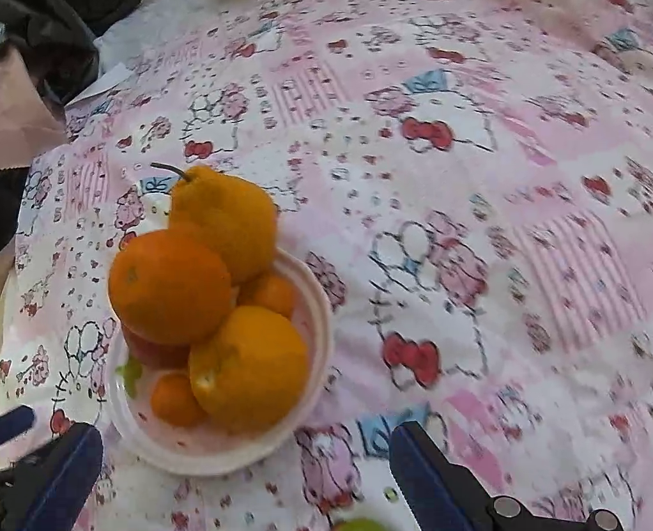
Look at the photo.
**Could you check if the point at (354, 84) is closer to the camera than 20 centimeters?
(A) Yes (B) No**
B

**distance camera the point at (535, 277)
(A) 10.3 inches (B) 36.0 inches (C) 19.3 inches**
A

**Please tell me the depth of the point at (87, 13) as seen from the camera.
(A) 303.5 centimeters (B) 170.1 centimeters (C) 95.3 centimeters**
C

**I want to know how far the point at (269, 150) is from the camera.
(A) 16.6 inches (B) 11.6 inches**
A

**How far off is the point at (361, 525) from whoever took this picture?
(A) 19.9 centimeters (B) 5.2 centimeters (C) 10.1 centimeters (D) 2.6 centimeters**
A

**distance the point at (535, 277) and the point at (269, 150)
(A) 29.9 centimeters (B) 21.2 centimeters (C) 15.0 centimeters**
A

